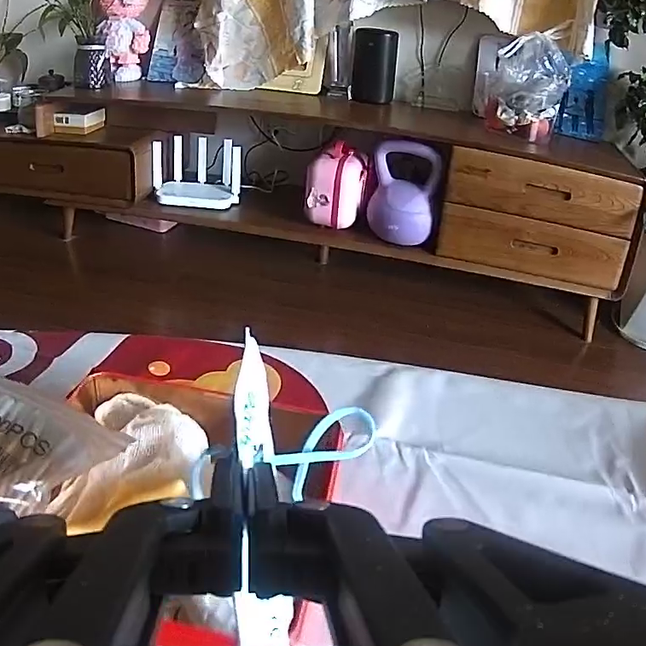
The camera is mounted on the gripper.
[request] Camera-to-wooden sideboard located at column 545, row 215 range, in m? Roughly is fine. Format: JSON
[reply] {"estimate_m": 1.4}
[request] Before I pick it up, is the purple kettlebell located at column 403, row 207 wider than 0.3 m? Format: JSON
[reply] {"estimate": false}
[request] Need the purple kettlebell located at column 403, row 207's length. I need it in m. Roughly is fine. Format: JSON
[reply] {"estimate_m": 0.3}
